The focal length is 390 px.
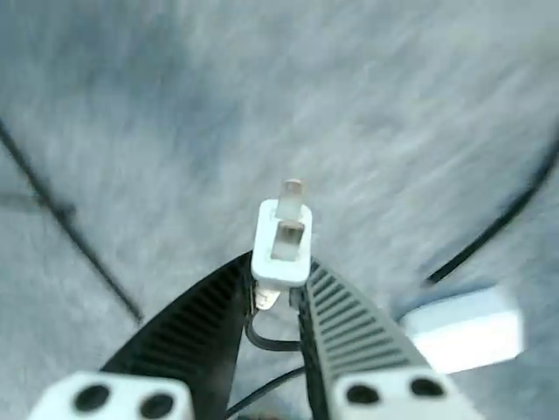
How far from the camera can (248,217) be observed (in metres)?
0.20

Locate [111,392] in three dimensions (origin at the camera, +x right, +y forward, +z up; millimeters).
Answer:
(-31, 74, -34)

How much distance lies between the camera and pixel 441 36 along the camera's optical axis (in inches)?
6.37

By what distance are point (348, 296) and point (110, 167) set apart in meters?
0.14

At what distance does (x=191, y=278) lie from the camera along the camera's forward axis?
21.5 cm

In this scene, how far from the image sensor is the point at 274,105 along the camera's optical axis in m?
0.18

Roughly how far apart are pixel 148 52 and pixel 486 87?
14.6 centimetres

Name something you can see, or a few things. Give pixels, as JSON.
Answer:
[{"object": "two-prong plug", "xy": [281, 235]}]

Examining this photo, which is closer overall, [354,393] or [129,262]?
[354,393]

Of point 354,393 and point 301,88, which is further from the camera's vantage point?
point 301,88

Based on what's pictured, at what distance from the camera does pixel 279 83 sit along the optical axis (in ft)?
0.57

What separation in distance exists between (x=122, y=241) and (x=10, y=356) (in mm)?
119

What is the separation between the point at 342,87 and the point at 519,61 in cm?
7.2

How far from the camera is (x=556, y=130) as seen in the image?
0.17 meters

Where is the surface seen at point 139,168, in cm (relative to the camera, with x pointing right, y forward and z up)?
(-6.9, 19.4, 2.0)

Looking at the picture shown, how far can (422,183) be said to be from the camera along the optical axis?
0.606 feet

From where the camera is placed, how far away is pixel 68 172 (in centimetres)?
19.8

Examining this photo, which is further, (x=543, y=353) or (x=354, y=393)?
(x=543, y=353)
